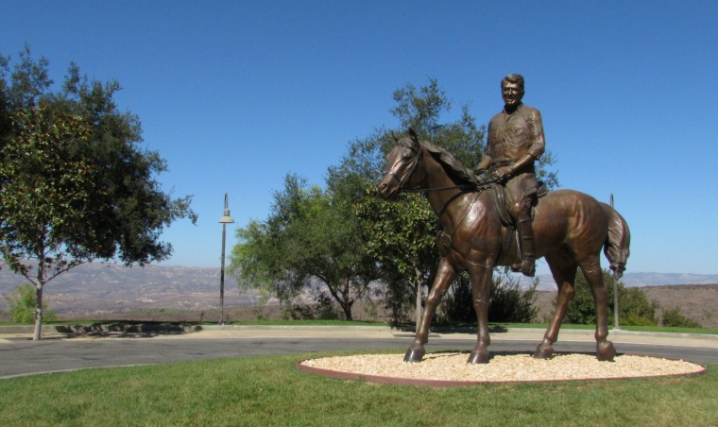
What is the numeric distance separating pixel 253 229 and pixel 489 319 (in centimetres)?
1368

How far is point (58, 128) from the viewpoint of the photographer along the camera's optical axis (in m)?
20.7

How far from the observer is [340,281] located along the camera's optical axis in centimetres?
3303

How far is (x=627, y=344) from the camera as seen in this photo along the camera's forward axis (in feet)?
65.7

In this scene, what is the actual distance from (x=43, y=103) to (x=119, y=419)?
62.6 feet

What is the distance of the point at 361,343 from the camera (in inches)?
765

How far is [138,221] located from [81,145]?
3585 millimetres

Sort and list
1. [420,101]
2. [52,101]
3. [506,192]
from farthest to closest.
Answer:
[420,101]
[52,101]
[506,192]

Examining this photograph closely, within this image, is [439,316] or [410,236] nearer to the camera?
[410,236]

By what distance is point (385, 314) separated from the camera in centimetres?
3569

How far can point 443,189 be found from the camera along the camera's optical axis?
29.2 feet

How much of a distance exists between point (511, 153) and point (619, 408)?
4.26 meters

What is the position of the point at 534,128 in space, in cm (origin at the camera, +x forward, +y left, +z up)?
(929, -268, 129)

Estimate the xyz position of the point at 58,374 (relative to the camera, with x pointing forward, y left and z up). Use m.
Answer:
(10.02, 4.97, -2.66)

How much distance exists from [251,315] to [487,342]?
34107 millimetres

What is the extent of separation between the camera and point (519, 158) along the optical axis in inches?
364

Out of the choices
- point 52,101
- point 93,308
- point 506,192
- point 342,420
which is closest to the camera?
point 342,420

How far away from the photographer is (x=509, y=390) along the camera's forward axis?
7074mm

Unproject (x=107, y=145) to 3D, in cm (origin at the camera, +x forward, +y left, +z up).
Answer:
(2355, 977, 266)

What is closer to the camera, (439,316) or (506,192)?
(506,192)

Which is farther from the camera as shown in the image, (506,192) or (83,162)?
(83,162)

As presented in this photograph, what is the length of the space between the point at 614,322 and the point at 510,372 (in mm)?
23616

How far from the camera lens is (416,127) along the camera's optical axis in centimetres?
2994
